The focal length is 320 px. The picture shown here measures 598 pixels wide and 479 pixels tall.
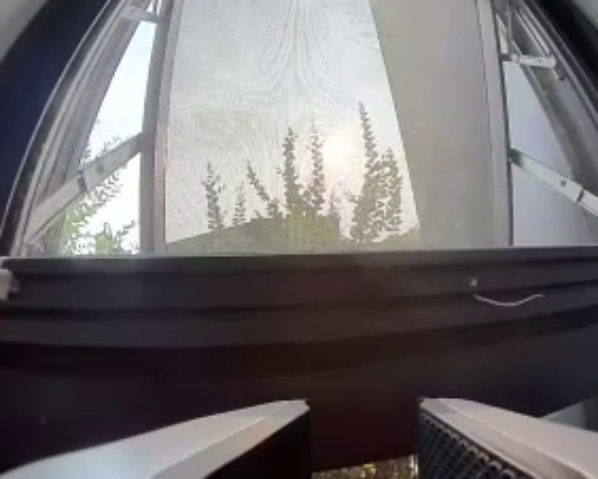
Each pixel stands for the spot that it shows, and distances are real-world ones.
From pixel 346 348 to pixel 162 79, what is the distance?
0.542m

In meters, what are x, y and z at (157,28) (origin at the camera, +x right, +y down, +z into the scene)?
(-0.260, -0.362, 0.506)

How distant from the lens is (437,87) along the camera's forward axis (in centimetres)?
57.5

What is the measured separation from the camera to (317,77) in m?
0.559

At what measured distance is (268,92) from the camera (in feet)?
1.818

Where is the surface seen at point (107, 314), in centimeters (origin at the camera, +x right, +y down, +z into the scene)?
(-11.4, 4.3, 18.2)

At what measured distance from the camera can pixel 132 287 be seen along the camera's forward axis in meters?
0.184

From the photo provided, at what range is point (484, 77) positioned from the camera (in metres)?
0.581

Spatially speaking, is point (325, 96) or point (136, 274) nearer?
point (136, 274)

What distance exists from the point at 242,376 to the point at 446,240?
528mm

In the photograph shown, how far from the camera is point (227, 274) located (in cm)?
17.6

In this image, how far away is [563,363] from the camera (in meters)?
0.188

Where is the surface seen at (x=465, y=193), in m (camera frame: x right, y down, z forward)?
(0.330, -0.094, 0.583)

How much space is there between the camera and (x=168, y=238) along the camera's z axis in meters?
0.549

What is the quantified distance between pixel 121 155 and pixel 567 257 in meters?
0.551

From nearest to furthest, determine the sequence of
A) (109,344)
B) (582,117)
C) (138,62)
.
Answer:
(109,344), (582,117), (138,62)

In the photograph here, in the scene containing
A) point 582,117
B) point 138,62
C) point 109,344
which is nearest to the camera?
point 109,344

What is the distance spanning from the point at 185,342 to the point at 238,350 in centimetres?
2.8

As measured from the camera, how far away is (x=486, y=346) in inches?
7.46

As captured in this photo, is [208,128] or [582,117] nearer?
[582,117]

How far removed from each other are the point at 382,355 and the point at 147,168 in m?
0.484

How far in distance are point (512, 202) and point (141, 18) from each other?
740 millimetres
